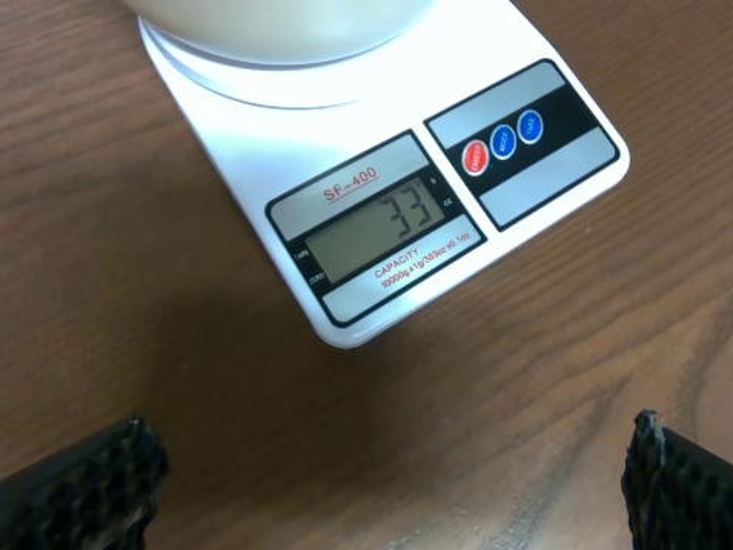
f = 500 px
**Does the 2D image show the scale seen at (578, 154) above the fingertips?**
Yes.

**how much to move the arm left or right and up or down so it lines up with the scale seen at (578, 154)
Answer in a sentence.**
Jog 7.5 cm to the right and 2.7 cm up.

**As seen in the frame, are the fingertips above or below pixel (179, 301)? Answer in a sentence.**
In the frame, the fingertips are below pixel (179, 301).

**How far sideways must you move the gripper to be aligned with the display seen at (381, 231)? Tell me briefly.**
0.6 cm to the left, roughly.

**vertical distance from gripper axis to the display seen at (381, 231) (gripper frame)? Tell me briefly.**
0.5 cm up.

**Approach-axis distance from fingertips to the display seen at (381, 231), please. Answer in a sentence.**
It's 10.6 cm.

